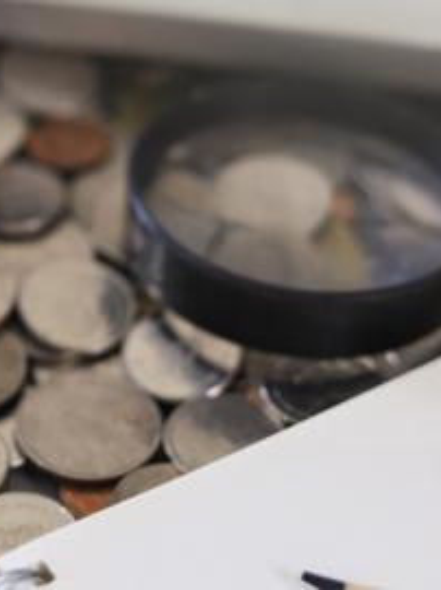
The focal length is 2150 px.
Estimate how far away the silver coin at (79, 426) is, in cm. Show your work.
Endpoints: (14, 425), (162, 425)
True size ≈ 2.5 cm
Size in the image = 162 − 14 = 148 px
Depth = focal length × true size / size in the image = 2150 × 2.5 / 148 = 36.3 cm
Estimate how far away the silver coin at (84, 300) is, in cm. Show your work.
Endpoints: (17, 306), (137, 306)
True size ≈ 2.2 cm
Size in the image = 137 − 17 = 120 px
Depth = focal length × true size / size in the image = 2150 × 2.2 / 120 = 39.4 cm
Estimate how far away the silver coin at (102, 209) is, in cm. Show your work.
Endpoints: (119, 147), (116, 257)
True size ≈ 2.1 cm
Size in the image = √((119 − 116)² + (257 − 147)²) = 110 px
Depth = focal length × true size / size in the image = 2150 × 2.1 / 110 = 41.0 cm
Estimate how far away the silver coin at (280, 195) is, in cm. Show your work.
Endpoints: (212, 194), (333, 194)
True size ≈ 2.3 cm
Size in the image = 333 − 212 = 121 px
Depth = focal length × true size / size in the image = 2150 × 2.3 / 121 = 40.9 cm
